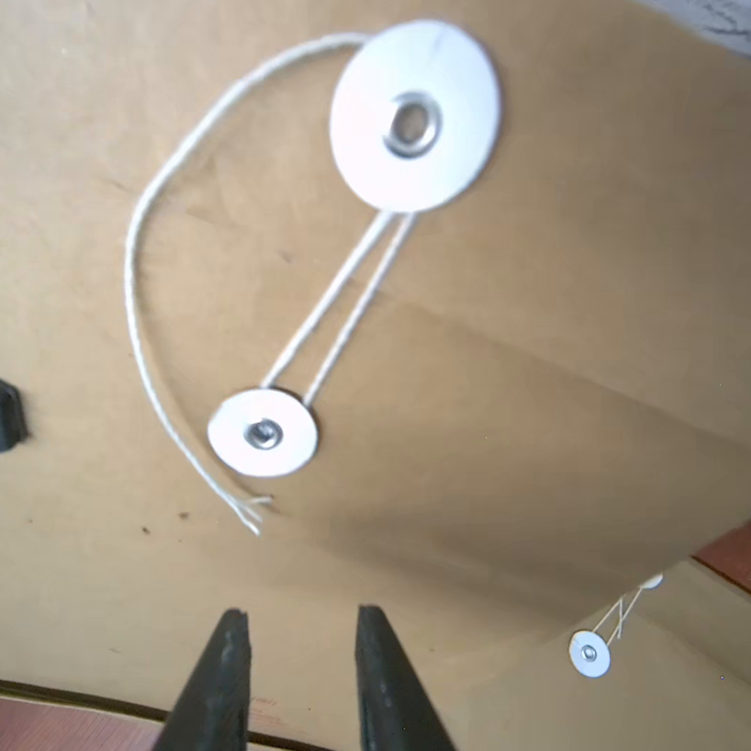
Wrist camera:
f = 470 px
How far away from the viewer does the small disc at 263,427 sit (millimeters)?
101 mm
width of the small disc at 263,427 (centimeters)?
2.3 cm
